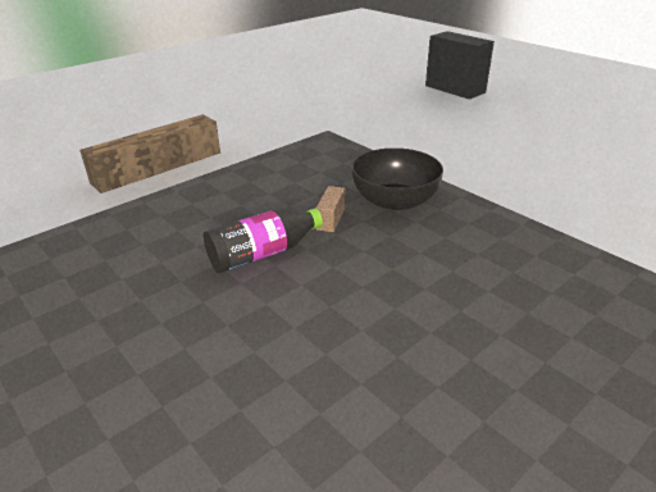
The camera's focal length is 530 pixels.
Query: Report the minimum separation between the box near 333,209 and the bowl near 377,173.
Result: about 0.8 inches
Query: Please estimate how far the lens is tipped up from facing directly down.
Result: about 55°
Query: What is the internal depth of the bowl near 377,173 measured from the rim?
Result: about 2.2 inches
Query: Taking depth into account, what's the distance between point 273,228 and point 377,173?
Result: about 11.1 inches
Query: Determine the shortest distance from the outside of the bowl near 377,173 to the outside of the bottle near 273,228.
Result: about 3.7 inches
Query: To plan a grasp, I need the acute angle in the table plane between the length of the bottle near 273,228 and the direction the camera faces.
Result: about 59°
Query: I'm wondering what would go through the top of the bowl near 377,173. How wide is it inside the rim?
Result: about 5.8 inches
